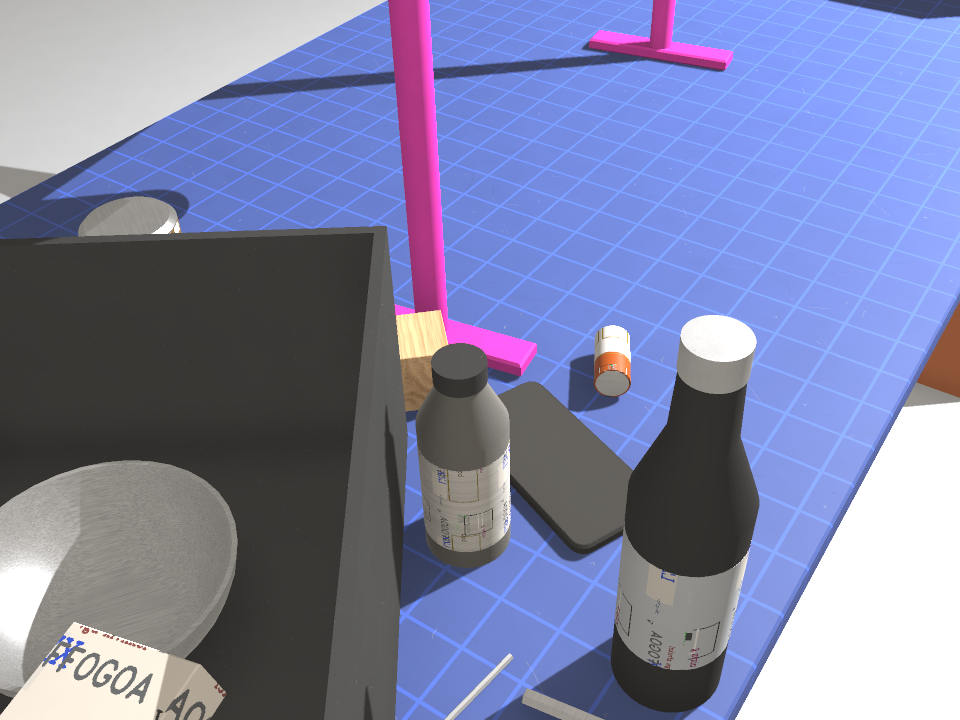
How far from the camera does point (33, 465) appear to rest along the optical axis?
68.4cm

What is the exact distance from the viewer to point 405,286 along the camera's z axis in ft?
2.731

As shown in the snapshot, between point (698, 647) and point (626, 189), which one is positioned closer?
point (698, 647)

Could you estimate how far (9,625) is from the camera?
566mm

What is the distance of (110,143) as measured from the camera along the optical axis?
2403mm

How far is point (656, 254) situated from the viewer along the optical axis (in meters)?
0.858

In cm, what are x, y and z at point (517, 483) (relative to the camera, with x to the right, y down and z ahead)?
(2.4, 7.9, 65.3)

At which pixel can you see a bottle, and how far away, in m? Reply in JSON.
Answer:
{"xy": [688, 527], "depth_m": 0.445}

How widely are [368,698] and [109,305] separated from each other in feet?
1.028

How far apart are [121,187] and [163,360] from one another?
0.387 metres

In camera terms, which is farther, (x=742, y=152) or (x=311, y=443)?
(x=742, y=152)

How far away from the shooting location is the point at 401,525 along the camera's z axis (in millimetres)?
622

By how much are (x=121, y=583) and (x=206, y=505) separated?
0.071 metres

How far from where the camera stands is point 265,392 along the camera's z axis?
664 mm

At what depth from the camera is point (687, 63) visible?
1.136 m

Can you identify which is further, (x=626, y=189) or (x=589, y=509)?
(x=626, y=189)

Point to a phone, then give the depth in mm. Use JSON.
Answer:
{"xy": [564, 469], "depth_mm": 661}

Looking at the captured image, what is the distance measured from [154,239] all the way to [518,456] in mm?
265

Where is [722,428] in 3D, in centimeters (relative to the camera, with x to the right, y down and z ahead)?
(10.1, 2.8, 42.2)
